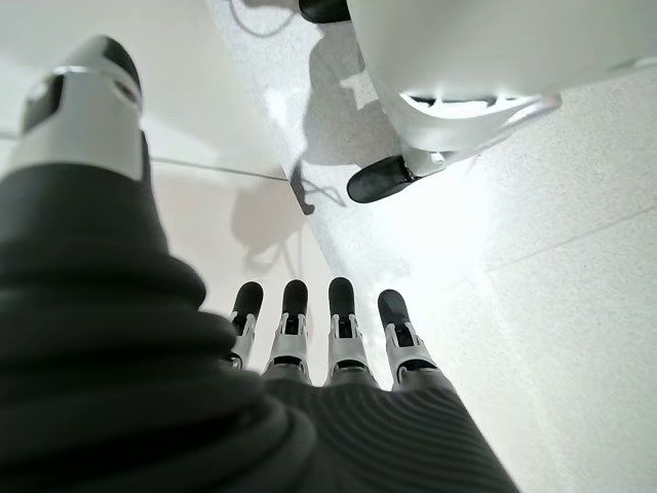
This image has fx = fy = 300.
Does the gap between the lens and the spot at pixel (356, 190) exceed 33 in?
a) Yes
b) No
b
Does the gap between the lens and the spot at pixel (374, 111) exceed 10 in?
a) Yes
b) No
a
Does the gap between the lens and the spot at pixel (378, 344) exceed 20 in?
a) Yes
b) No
a
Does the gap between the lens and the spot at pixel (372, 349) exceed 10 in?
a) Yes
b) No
a
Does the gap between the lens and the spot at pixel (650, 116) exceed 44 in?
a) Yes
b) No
b
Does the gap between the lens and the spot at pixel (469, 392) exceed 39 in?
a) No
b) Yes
a
